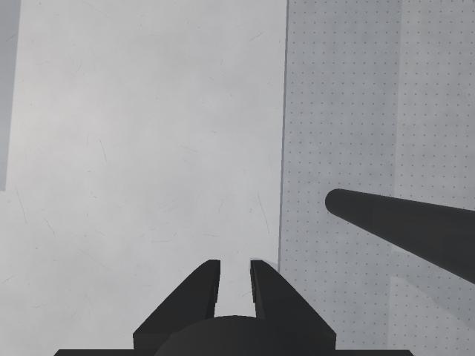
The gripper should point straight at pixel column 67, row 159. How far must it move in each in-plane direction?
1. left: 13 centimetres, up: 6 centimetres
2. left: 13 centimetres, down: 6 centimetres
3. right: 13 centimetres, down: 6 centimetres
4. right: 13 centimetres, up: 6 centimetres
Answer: 1
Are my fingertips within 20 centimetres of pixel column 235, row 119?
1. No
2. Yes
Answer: 2
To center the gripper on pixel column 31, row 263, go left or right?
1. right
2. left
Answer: 2
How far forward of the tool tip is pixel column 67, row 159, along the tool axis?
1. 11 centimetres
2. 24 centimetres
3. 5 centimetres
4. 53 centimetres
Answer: 3
